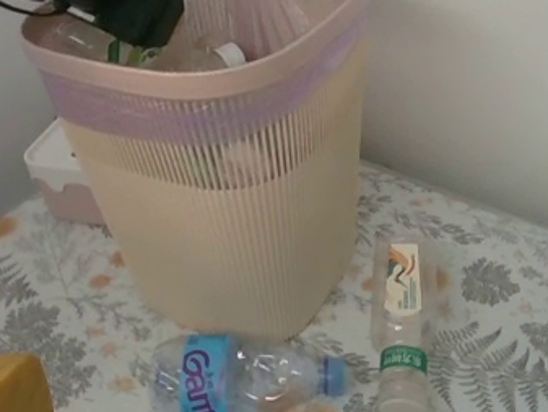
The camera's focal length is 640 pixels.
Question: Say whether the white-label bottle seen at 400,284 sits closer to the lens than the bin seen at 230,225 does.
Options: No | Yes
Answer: No

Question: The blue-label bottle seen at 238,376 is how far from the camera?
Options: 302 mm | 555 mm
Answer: 555 mm

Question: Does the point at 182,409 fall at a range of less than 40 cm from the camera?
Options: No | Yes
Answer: No

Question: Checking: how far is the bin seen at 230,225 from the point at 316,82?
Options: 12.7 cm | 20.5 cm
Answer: 12.7 cm

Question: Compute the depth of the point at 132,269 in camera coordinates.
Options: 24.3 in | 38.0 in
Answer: 24.3 in

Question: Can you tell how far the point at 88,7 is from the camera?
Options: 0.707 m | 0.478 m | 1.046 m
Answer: 0.478 m

